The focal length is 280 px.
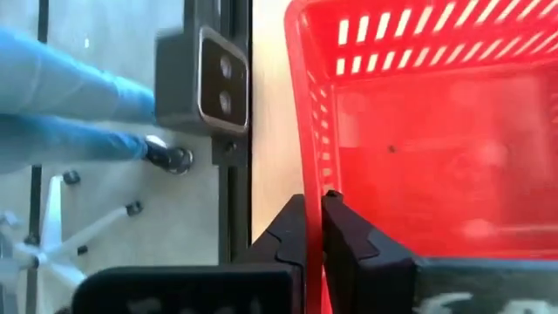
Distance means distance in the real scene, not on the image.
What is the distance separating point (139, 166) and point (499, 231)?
1.15 metres

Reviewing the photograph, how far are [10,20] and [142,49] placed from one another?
0.88 metres

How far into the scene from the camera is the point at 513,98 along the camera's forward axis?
14.1 cm

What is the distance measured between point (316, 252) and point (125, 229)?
46.44 inches

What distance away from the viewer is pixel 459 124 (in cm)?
14.5

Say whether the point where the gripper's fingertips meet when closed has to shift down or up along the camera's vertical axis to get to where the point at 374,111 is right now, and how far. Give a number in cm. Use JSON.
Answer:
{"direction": "up", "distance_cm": 4.4}

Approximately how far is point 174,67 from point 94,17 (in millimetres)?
1528

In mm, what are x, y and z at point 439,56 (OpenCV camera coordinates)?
(76, -50, 137)

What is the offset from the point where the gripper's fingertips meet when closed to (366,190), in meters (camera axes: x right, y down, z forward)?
(0.034, -0.001, 0.043)

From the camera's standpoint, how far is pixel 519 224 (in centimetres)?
13.7

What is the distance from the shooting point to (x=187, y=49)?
4.91 inches

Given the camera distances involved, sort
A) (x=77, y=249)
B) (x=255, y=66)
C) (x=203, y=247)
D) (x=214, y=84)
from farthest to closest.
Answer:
1. (x=77, y=249)
2. (x=203, y=247)
3. (x=255, y=66)
4. (x=214, y=84)

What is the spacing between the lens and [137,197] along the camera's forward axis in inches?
41.81

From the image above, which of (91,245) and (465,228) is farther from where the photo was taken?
(91,245)

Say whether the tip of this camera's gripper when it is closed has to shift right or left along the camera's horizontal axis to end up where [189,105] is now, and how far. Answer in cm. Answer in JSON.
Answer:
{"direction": "left", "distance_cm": 5.1}

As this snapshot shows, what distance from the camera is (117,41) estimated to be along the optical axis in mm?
1221

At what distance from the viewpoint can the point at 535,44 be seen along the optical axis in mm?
131

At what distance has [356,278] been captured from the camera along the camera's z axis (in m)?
0.06

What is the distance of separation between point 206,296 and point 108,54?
1.49 meters

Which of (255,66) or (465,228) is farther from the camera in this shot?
(255,66)

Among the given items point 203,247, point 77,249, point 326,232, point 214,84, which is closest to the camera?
point 326,232

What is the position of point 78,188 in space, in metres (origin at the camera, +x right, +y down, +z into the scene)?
(-0.837, 0.127, 1.140)

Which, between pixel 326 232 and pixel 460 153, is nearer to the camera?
pixel 326 232

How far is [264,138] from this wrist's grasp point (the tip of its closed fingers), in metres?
0.07

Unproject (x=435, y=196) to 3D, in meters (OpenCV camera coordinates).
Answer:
(0.078, 0.020, 0.145)

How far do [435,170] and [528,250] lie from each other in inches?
2.21

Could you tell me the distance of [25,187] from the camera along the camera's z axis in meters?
1.20
